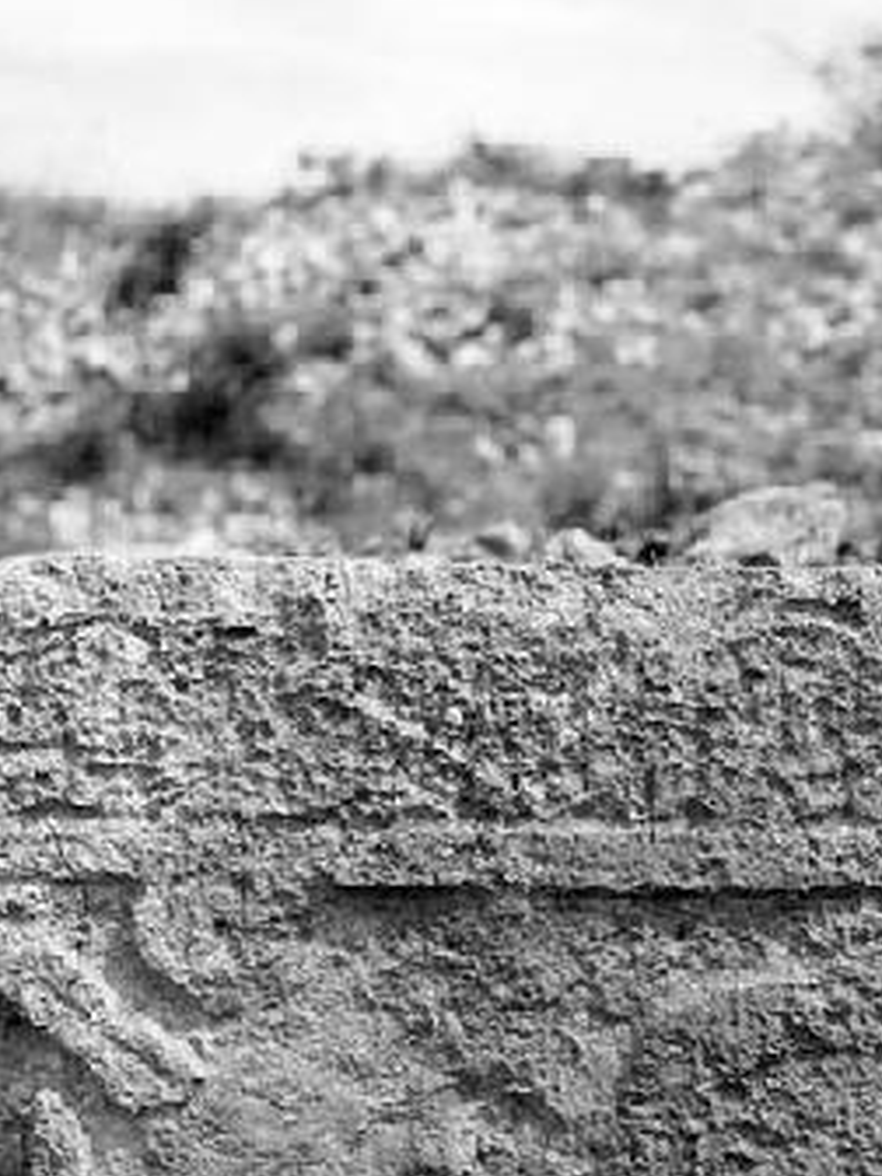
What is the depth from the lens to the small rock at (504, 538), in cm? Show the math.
Opposite edges: (477, 533), (533, 548)
True span parallel to the image plane ~ 11.6 cm
Apparent span = sqrt((533 - 477)**2 + (548 - 533)**2) = 58 px
Focal length ~ 2370 px
Distance from the camera = focal length * true span / apparent span = 2370 * 11.6 / 58 = 474.0 cm
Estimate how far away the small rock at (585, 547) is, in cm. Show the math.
Opposite edges: (542, 549), (628, 561)
True span parallel to the image plane ~ 13.0 cm
Apparent span = sqrt((628 - 542)**2 + (561 - 549)**2) = 87 px
Distance from the camera = focal length * true span / apparent span = 2370 * 13.0 / 87 = 354.1 cm
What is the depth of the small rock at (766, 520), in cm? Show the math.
Opposite edges: (695, 529), (850, 522)
True span parallel to the image plane ~ 28.7 cm
Apparent span = sqrt((850 - 695)**2 + (529 - 522)**2) = 155 px
Distance from the camera = focal length * true span / apparent span = 2370 * 28.7 / 155 = 438.8 cm
